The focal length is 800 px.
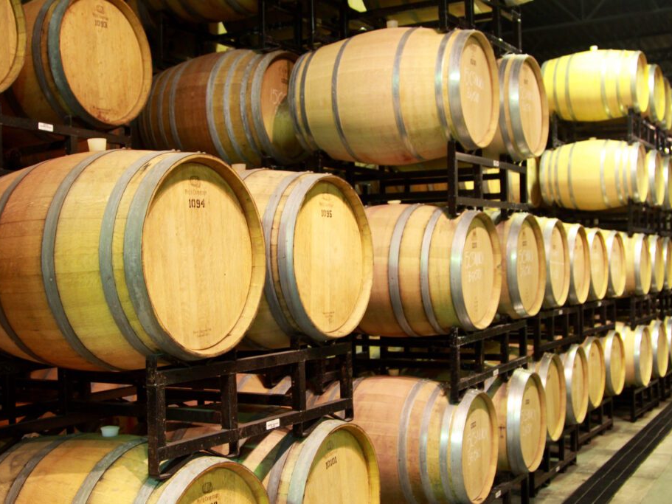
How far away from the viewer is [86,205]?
9.19ft

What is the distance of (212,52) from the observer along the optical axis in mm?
7068

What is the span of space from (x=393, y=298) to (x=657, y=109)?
751 centimetres

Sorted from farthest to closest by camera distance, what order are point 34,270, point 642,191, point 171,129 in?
point 642,191, point 171,129, point 34,270

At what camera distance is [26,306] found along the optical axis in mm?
2885

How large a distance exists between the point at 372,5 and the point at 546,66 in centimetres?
403

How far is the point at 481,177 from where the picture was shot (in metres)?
5.65

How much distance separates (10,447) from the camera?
338 centimetres

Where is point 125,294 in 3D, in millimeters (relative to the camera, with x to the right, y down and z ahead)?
(-720, 144, 2715)

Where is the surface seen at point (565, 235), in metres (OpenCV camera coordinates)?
(2.09, -0.15, 7.28)

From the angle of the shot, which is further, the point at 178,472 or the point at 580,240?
the point at 580,240

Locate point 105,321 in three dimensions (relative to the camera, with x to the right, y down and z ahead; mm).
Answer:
(-812, 244, 2785)

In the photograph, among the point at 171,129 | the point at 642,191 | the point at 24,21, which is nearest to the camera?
the point at 24,21

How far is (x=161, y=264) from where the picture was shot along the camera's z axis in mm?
2828

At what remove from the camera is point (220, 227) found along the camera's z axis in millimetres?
3094

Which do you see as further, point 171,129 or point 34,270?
point 171,129

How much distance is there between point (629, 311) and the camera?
34.5 feet

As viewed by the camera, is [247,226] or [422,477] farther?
[422,477]

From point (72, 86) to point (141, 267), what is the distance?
6.06ft

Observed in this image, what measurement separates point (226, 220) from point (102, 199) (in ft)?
1.69

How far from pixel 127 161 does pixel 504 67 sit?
4.02m

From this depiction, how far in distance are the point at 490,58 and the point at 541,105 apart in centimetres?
130

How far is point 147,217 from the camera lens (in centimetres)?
275
